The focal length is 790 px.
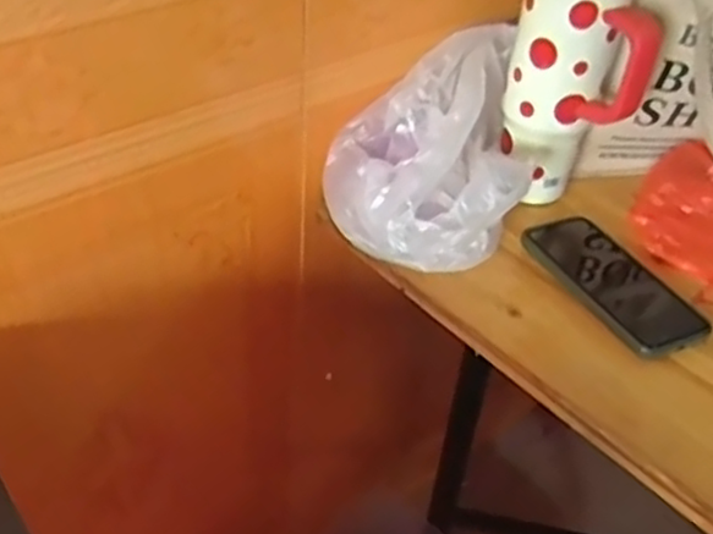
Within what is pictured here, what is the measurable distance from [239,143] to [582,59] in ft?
0.974

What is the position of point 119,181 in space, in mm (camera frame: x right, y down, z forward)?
(-190, -67, 635)

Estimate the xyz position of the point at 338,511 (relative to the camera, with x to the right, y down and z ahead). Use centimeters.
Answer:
(-2.8, 36.2, 114.6)

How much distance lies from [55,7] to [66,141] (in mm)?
96

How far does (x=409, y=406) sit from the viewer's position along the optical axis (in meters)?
1.105

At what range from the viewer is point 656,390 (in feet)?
1.979

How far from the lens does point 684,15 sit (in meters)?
0.697

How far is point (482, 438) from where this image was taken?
1.443 metres

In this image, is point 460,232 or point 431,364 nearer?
point 460,232

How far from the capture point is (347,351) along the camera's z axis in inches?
36.98

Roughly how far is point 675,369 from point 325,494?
616mm

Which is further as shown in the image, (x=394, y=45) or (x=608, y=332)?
(x=394, y=45)

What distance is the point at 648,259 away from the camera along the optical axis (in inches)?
28.16

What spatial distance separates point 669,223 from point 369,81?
305 millimetres

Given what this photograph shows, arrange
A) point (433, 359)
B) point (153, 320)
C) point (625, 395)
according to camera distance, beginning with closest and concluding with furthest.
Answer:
1. point (625, 395)
2. point (153, 320)
3. point (433, 359)

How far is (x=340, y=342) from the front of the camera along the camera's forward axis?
0.922 metres

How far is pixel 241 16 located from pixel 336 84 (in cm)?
12.9

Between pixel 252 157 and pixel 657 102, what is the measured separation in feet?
1.238

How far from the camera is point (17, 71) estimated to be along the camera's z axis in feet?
1.728

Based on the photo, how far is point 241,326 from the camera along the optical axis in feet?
2.699

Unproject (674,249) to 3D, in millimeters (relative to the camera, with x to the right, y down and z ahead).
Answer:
(283, -13, 721)

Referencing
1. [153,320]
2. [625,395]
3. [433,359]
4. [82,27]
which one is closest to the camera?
[82,27]
